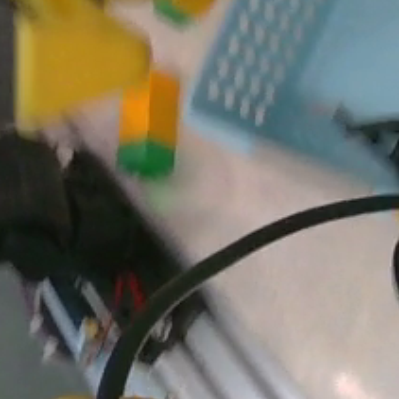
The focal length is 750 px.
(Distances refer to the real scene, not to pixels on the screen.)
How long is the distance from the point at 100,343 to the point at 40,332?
0.242 feet

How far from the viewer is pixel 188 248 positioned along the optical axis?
1.778ft

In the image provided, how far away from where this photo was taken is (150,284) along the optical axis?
0.55 m

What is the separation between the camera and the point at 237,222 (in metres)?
0.52

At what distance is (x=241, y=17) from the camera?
460 millimetres

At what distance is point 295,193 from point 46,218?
16.2cm

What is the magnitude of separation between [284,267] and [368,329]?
2.68 inches

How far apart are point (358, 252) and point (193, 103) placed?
131 mm

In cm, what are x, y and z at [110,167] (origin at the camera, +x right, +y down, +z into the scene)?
(-7.5, -2.7, 61.8)

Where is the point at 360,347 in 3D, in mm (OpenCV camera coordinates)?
(89, 83, 441)

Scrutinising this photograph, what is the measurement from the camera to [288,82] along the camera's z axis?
0.51m

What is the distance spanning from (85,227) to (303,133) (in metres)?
0.16

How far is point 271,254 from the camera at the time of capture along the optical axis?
49.5 centimetres

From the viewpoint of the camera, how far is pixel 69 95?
197 millimetres

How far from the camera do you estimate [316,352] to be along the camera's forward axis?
1.502 ft

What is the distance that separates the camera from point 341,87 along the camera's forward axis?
1.606 feet

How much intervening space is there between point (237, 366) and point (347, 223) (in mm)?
115

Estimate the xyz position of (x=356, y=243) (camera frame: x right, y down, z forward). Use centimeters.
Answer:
(9.1, 2.5, 45.9)
